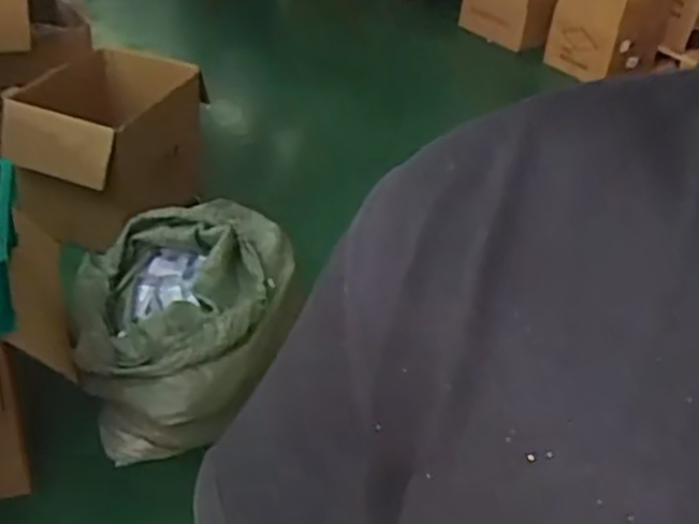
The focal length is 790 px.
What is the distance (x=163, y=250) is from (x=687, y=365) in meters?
1.431

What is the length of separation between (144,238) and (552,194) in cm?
136.6

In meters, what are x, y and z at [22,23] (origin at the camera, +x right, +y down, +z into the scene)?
(-0.781, -0.570, 1.896)

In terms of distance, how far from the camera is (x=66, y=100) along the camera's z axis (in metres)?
1.861

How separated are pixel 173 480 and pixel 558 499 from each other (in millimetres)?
1478

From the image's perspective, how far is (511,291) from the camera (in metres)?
0.212

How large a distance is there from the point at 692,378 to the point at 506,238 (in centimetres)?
6.0

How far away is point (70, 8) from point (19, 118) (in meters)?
0.560

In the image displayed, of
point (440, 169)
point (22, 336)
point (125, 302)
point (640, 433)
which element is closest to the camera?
point (640, 433)

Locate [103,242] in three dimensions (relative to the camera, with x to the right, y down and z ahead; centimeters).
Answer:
(-62.2, -5.0, 201.0)

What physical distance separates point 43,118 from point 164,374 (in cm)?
63.3

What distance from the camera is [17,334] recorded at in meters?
1.278

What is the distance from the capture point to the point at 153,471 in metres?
1.565

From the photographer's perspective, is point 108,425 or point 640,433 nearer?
point 640,433

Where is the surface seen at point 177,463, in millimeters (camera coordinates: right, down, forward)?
(-343, 403, 1587)

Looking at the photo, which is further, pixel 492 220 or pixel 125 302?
pixel 125 302

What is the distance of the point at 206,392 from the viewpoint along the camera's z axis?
1.335 meters

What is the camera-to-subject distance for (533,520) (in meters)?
0.199

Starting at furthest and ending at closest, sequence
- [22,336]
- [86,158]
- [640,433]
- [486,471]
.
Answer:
1. [86,158]
2. [22,336]
3. [486,471]
4. [640,433]

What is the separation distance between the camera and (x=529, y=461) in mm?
204

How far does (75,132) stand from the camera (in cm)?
162.5

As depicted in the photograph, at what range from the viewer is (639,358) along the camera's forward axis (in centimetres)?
18.8

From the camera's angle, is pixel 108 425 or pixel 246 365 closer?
pixel 246 365
